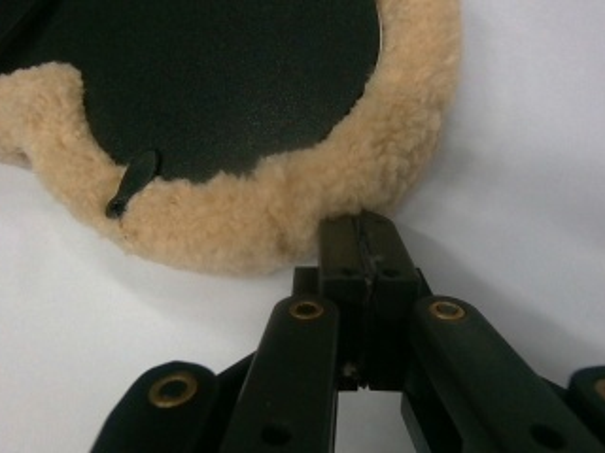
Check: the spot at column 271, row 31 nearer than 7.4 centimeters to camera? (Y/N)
N
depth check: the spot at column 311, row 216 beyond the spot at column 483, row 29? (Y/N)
N
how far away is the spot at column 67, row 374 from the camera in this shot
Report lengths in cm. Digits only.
12.4
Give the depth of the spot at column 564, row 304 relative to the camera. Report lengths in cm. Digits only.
10.5
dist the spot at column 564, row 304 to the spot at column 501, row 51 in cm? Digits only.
8.4
